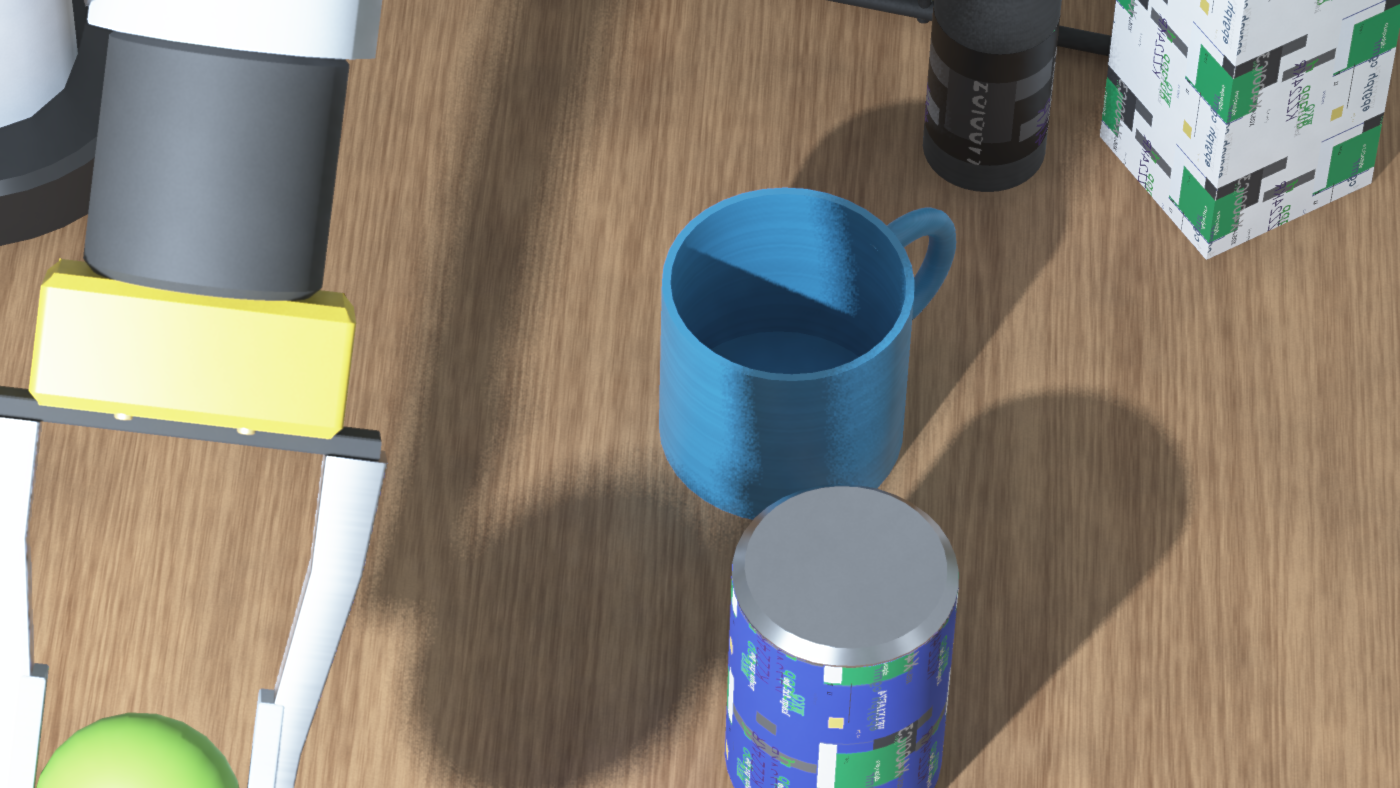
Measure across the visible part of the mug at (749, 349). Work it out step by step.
Physical span ≈ 8.7 cm
Edges: (661, 336), (907, 373)
Apparent span = √((907 − 661)² + (373 − 336)²) = 249 px
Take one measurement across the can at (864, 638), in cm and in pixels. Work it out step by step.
Physical span ≈ 7.3 cm
Edges: (729, 633), (952, 642)
Apparent span = √((952 − 729)² + (642 − 633)²) = 223 px
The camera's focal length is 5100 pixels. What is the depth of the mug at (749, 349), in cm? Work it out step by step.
Depth = focal length × physical span / apparent span = 5100 × 8.7 / 249 = 178.2 cm
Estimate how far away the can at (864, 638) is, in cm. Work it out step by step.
Depth = focal length × physical span / apparent span = 5100 × 7.3 / 223 = 167.0 cm
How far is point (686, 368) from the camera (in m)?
1.767
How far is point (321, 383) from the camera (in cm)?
140.5
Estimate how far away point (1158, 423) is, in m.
1.839
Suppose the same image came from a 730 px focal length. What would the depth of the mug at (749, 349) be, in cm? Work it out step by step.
Depth = focal length × physical span / apparent span = 730 × 8.7 / 249 = 25.5 cm
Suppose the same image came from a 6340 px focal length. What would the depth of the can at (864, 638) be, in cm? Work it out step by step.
Depth = focal length × physical span / apparent span = 6340 × 7.3 / 223 = 207.5 cm
